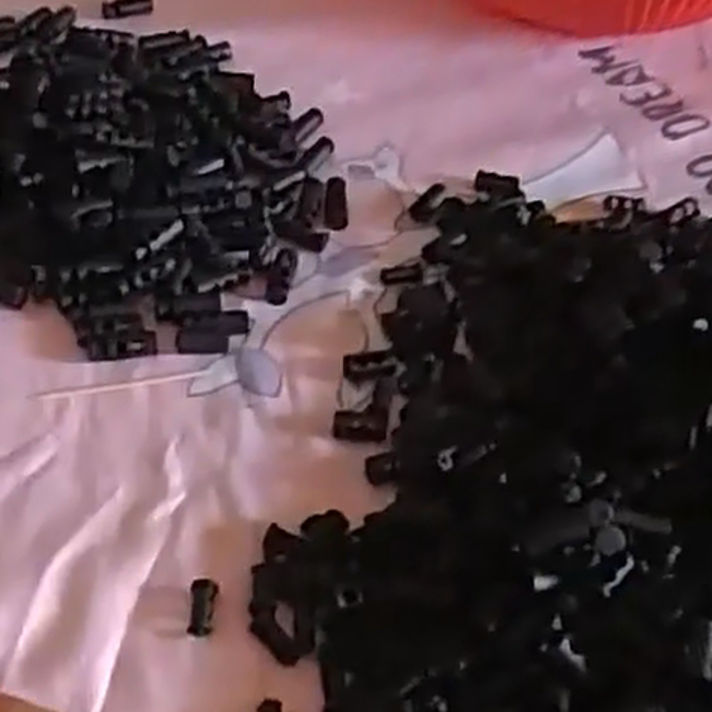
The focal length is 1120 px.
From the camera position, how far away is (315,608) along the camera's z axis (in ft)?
1.064

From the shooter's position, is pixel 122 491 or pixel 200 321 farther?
pixel 200 321

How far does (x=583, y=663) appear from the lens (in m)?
0.301

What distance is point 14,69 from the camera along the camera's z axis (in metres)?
0.479

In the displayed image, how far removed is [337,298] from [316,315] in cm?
1.3

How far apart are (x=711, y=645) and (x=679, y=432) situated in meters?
0.084

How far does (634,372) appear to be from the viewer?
388 millimetres

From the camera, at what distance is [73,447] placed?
0.362 m

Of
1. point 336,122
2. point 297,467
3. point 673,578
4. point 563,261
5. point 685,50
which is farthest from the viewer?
point 685,50

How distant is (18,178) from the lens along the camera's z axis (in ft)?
1.401

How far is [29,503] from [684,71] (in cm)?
39.3

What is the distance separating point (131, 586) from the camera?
33.0 centimetres

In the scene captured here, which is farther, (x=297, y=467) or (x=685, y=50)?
(x=685, y=50)

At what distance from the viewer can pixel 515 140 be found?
1.659 feet

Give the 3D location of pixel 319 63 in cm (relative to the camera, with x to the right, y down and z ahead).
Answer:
(-1.8, -13.8, 53.4)

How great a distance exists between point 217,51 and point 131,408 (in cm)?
21.2

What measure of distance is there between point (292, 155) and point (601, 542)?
9.00 inches

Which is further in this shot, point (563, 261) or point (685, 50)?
point (685, 50)

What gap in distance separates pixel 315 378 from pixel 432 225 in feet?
0.324

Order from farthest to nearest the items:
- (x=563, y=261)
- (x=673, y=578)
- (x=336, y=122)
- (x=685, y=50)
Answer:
1. (x=685, y=50)
2. (x=336, y=122)
3. (x=563, y=261)
4. (x=673, y=578)

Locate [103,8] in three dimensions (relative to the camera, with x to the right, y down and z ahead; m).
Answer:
(-0.124, -0.170, 0.542)

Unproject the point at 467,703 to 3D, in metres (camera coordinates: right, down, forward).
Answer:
(0.029, 0.092, 0.299)

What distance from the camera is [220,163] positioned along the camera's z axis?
0.451 m
